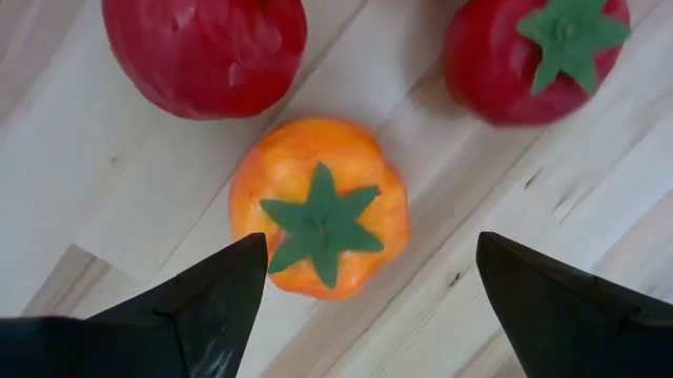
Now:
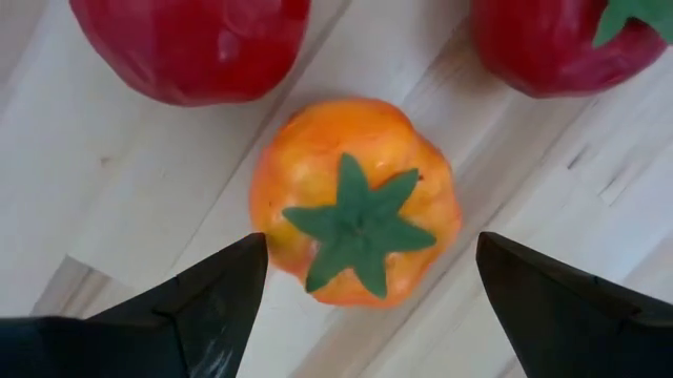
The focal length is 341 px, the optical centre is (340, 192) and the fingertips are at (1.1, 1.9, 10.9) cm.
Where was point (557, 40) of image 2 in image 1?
[506, 85]
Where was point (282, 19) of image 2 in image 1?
[282, 55]
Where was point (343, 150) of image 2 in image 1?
[319, 159]
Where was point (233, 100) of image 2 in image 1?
[236, 116]
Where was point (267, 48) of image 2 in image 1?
[268, 78]
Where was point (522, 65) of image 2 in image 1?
[480, 102]
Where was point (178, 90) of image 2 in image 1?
[190, 107]
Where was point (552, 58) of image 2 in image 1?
[503, 98]
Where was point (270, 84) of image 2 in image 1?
[267, 105]
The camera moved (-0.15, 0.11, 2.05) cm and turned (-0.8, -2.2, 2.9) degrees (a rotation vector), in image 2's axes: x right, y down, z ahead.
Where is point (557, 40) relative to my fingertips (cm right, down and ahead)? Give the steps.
Same point in image 1: (506, 85)
Lens distortion: small
With the camera's turn undone = (506, 85) rotated by (0.8, 2.2, -2.9) degrees = (517, 69)
Parallax in x = 517 - 557 = -40 px
Pixels from centre = 517 - 340 = 177 px
Depth = (focal length * move right - pixels from centre * move ahead) / parallax = (341 * (-0.15) - 177 * 2.05) / (-40) = (-51.15 - 362.85) / (-40) = -414 / (-40) = 10.3 cm
Right of the camera ≈ 6.7 cm
Down from the camera ≈ -4.7 cm
Offset = (right, down, depth) - fingertips = (6.7, -4.7, 10.3) - (1.1, 1.9, 10.9) = (5.6, -6.6, -0.6) cm
Between the fingers? no
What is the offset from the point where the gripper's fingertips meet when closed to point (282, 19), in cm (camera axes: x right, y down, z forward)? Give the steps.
Same point in image 1: (282, 55)
Lens distortion: small
With the camera's turn undone = (282, 55) rotated by (0.8, 2.2, -2.9) degrees = (288, 53)
Parallax in y = 53 - 19 = 34 px
Pixels from centre = 53 - 192 = -139 px
Depth = (focal length * move down - pixels from centre * move ahead) / parallax = (341 * 0.11 - (-139) * 2.05) / 34 = (37.51 - (-284.95)) / 34 = 322.46 / 34 = 9.5 cm
Right of the camera = (x - centre x) * depth / focal length = (282 - 340) * 9.5 / 341 = -1.6 cm
Down from the camera = (y - centre y) * depth / focal length = (19 - 192) * 9.5 / 341 = -4.8 cm
Offset = (right, down, depth) - fingertips = (-1.6, -4.8, 9.5) - (1.1, 1.9, 10.9) = (-2.7, -6.7, -1.4) cm
Between the fingers? no
